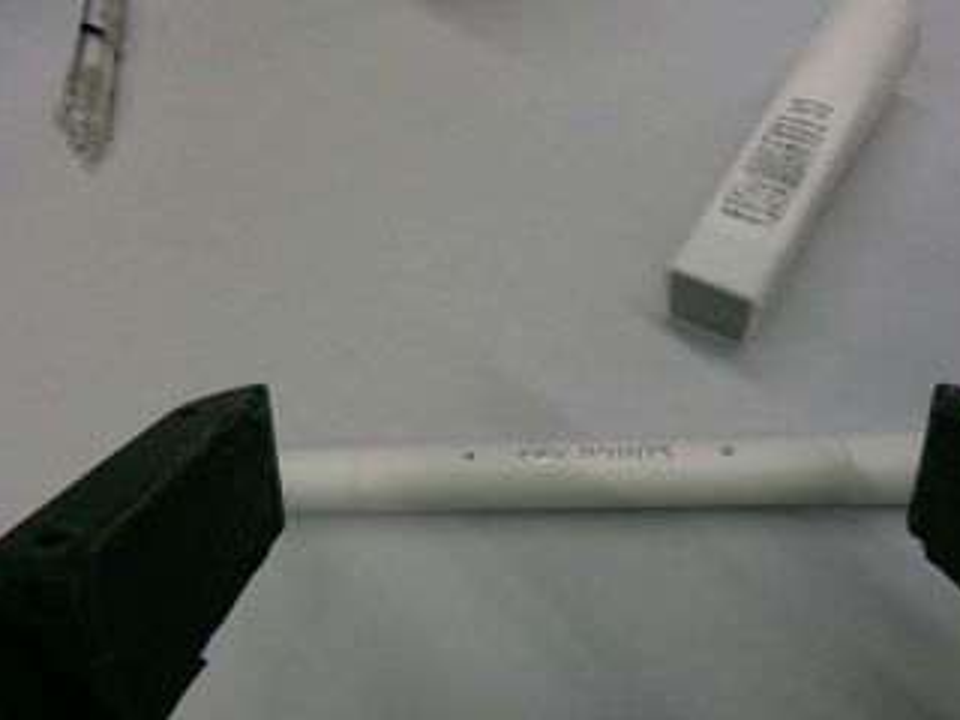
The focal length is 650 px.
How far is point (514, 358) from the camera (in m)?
0.146
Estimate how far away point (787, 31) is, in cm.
18.2
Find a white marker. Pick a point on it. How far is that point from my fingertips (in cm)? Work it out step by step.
Where the fingertips would meet: at (584, 397), depth ≈ 11.2 cm
White marker: at (811, 469), depth ≈ 11.4 cm
Ahead = object depth − fingertip depth = 11.4 − 11.2 = 0.2 cm
Right of the fingertips ≈ 4.0 cm
Down from the fingertips ≈ 1.3 cm
Distance = √(ahead² + right² + down²) = √(0.2² + 4.0² + 1.3²) = 4.2 cm
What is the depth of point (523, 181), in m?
0.171
